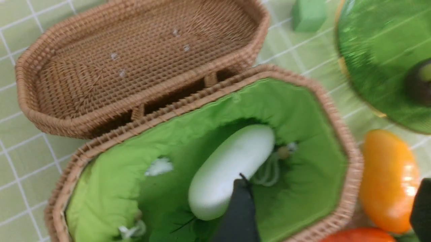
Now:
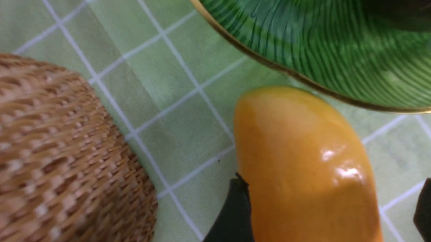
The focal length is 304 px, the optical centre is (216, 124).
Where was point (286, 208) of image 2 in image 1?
on the gripper
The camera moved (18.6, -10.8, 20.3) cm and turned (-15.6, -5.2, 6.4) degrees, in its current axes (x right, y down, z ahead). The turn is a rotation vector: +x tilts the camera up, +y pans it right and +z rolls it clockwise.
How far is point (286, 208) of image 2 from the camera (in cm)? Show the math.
Match in image 1: it moves with the camera, so can't triangulate
Estimated depth: about 9.0 cm
